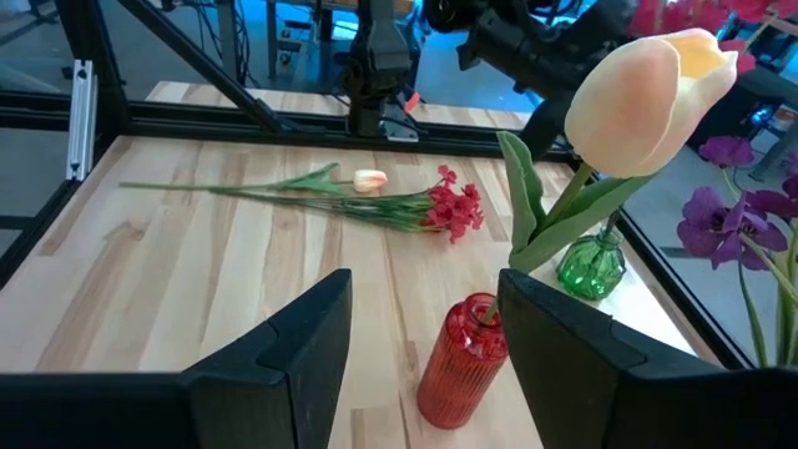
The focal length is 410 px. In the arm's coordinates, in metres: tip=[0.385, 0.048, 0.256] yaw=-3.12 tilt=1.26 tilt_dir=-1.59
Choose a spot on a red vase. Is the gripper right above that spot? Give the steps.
Red vase: at (460, 363)
Where the gripper would land: below the image
Offset right in the image ≈ 0.056 m
Offset up in the image ≈ 0.086 m
Image right, in the arm's axes = (cos(yaw), sin(yaw)) = (cos(-3.12), sin(-3.12)) = (-1.000, -0.022)
Image up, in the arm's axes = (-sin(yaw), cos(yaw)) = (0.022, -1.000)
Move = offset right × image right + offset up × image up = 0.056 × (-1.000, -0.022) + 0.086 × (0.022, -1.000) = (-0.054, -0.087) m
Target = tip + move = (0.385, 0.048) + (-0.054, -0.087) = (0.331, -0.039) m
Distance to move = √((-0.054)² + (-0.087)²) = 0.102 m
Lined up (within 0.02 m)? 0.102 ≥ 0.02, so no
